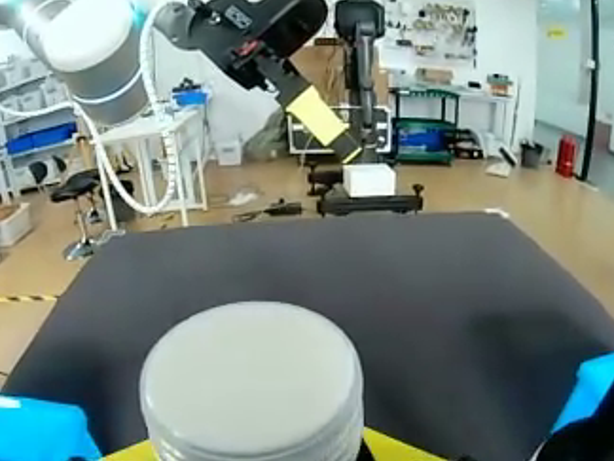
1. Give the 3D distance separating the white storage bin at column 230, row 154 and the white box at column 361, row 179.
185.3 cm
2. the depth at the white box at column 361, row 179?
237.6 cm
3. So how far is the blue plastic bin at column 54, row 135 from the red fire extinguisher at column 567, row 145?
519.4 cm
